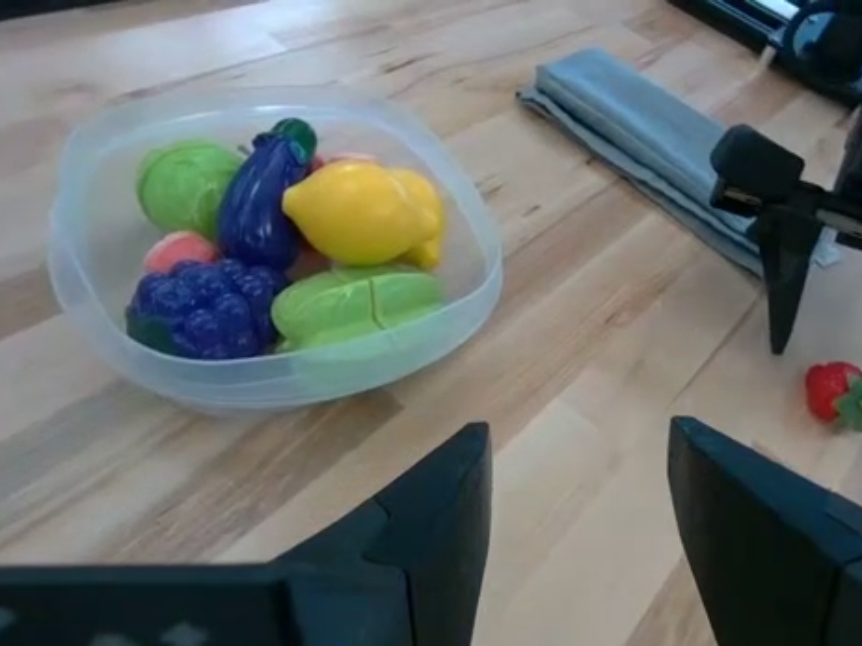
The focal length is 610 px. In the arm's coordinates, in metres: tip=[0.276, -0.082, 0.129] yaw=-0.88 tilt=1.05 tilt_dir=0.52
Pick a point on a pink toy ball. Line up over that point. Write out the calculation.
Pink toy ball: at (183, 244)
Where the gripper would land: (435, 632)
Error right in the picture ≈ -0.123 m
Error up in the picture ≈ 0.130 m
Picture right, in the arm's axes = (cos(yaw), sin(yaw)) = (cos(-0.88), sin(-0.88)) = (0.637, -0.771)
Picture up, in the arm's axes = (-sin(yaw), cos(yaw)) = (0.771, 0.637)
Move = error right * picture right + error up * picture up = -0.123 * (0.637, -0.771) + 0.130 * (0.771, 0.637) = (0.022, 0.178) m
New position = tip + move = (0.276, -0.082) + (0.022, 0.178) = (0.298, 0.096) m
Distance to move = sqrt(0.022^2 + 0.178^2) = 0.179 m
Lined up before the move (within 0.02 m)? 0.179 >= 0.02, so no
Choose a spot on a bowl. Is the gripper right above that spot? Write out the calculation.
Bowl: at (99, 185)
Where the gripper would land: (435, 632)
Error right in the picture ≈ -0.166 m
Error up in the picture ≈ 0.158 m
Picture right, in the arm's axes = (cos(yaw), sin(yaw)) = (cos(-0.88), sin(-0.88)) = (0.637, -0.771)
Picture up, in the arm's axes = (-sin(yaw), cos(yaw)) = (0.771, 0.637)
Move = error right * picture right + error up * picture up = -0.166 * (0.637, -0.771) + 0.158 * (0.771, 0.637) = (0.016, 0.229) m
New position = tip + move = (0.276, -0.082) + (0.016, 0.229) = (0.292, 0.147) m
Distance to move = sqrt(0.016^2 + 0.229^2) = 0.230 m
Lined up (within 0.02 m)? 0.230 >= 0.02, so no
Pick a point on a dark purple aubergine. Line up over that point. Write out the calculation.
Dark purple aubergine: at (257, 231)
Where the gripper would land: (435, 632)
Error right in the picture ≈ -0.095 m
Error up in the picture ≈ 0.135 m
Picture right, in the arm's axes = (cos(yaw), sin(yaw)) = (cos(-0.88), sin(-0.88)) = (0.637, -0.771)
Picture up, in the arm's axes = (-sin(yaw), cos(yaw)) = (0.771, 0.637)
Move = error right * picture right + error up * picture up = -0.095 * (0.637, -0.771) + 0.135 * (0.771, 0.637) = (0.044, 0.159) m
New position = tip + move = (0.276, -0.082) + (0.044, 0.159) = (0.320, 0.077) m
Distance to move = sqrt(0.044^2 + 0.159^2) = 0.165 m
Lined up before the move (within 0.02 m)? 0.165 >= 0.02, so no
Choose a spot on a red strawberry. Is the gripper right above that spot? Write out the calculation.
Red strawberry: at (844, 391)
Where the gripper would land: (435, 632)
Error right in the picture ≈ 0.196 m
Error up in the picture ≈ 0.122 m
Picture right, in the arm's axes = (cos(yaw), sin(yaw)) = (cos(-0.88), sin(-0.88)) = (0.637, -0.771)
Picture up, in the arm's axes = (-sin(yaw), cos(yaw)) = (0.771, 0.637)
Move = error right * picture right + error up * picture up = 0.196 * (0.637, -0.771) + 0.122 * (0.771, 0.637) = (0.219, -0.073) m
New position = tip + move = (0.276, -0.082) + (0.219, -0.073) = (0.495, -0.155) m
Distance to move = sqrt(0.219^2 + (-0.073)^2) = 0.231 m
Lined up (within 0.02 m)? 0.231 >= 0.02, so no
